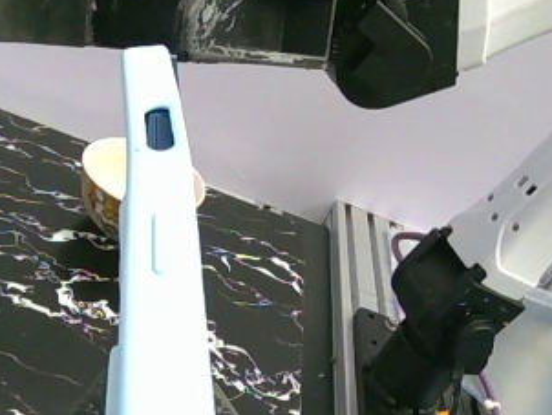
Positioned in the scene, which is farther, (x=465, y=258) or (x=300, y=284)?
(x=300, y=284)

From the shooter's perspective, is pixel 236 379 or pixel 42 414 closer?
pixel 42 414

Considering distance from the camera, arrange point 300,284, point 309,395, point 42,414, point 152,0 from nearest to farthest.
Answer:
point 152,0, point 42,414, point 309,395, point 300,284

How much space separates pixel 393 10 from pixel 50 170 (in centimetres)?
44.4

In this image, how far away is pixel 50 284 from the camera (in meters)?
0.564

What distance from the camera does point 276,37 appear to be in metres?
0.243

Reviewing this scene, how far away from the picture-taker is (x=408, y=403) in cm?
59.3

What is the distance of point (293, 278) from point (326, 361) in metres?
0.107

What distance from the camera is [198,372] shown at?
8.8 cm

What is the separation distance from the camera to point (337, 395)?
60.5 cm

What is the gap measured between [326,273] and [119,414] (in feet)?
2.263

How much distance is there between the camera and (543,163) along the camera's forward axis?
0.519 m

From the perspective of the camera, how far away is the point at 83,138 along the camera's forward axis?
2.789ft

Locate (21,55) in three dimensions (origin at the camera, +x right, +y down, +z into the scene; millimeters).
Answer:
(-290, -173, 807)

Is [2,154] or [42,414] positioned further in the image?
[2,154]

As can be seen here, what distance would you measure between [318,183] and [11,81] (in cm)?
38.3

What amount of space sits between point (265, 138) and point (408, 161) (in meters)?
0.170

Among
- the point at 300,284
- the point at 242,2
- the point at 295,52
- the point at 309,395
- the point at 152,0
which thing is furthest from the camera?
the point at 300,284

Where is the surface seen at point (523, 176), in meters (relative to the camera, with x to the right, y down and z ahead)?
(0.170, -0.019, 0.530)

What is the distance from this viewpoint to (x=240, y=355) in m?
0.591

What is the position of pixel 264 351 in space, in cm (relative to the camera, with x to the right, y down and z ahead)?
(-1.0, 12.4, 60.7)

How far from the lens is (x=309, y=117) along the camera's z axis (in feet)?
2.788

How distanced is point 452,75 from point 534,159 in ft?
0.539
